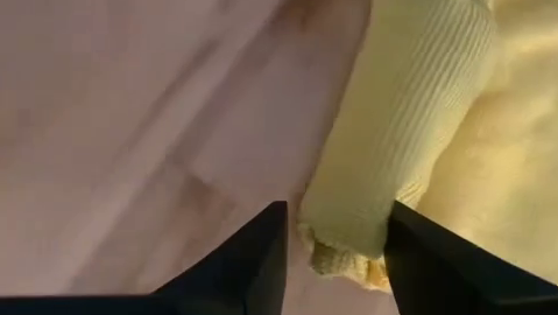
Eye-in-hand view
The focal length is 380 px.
From the viewpoint of this photo, the surface at 453,177 is 13.9 cm away.
From the lens, the surface at 528,172 is about 14.5 cm away.
Of the surface at 352,292 and the surface at 458,88, the camera is closer to the surface at 458,88.
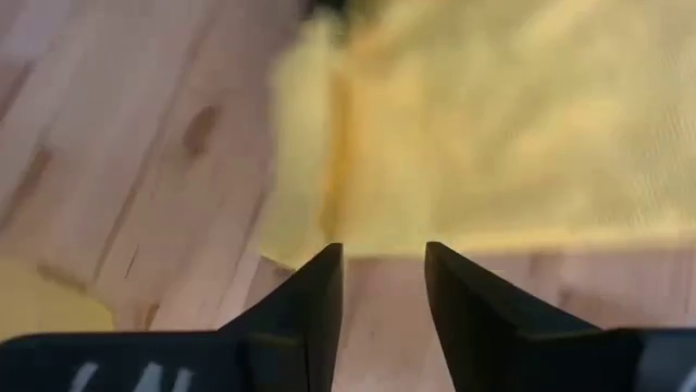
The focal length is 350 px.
From the viewpoint of this photo, the surface at 492,97 is 17.0 cm away.
From the lens, the surface at 281,303 is about 6.8 cm away.
Of the surface at 439,145 and the surface at 52,222, the camera is closer to the surface at 439,145.
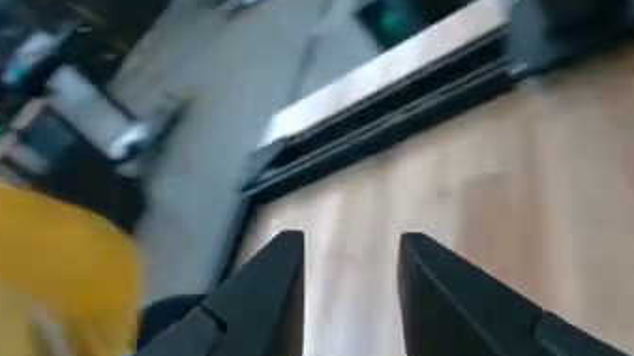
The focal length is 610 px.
From the viewpoint of this photo, the surface at 601,51 is 43.9 cm away.
From the lens, the surface at 631,128 is about 37.5 cm away.
Of the surface at 392,280 and the surface at 591,293, the camera is closer to the surface at 591,293.
